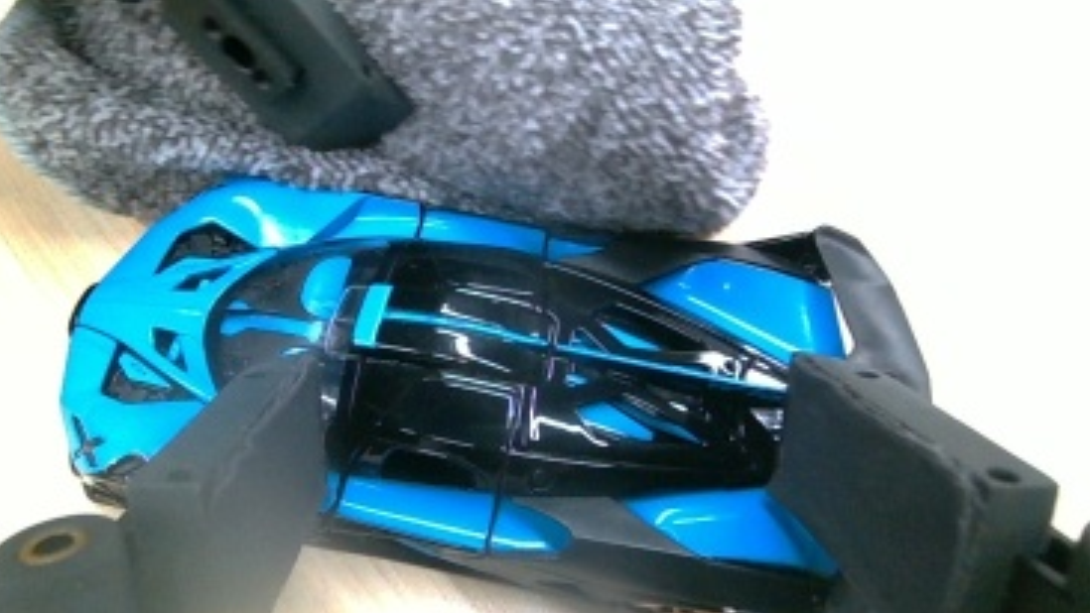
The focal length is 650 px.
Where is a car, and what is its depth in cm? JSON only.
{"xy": [558, 361], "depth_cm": 10.7}
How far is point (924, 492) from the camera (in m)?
0.07
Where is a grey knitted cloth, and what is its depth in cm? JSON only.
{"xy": [585, 123], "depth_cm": 10.6}
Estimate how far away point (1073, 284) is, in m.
0.15
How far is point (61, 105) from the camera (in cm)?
12.3
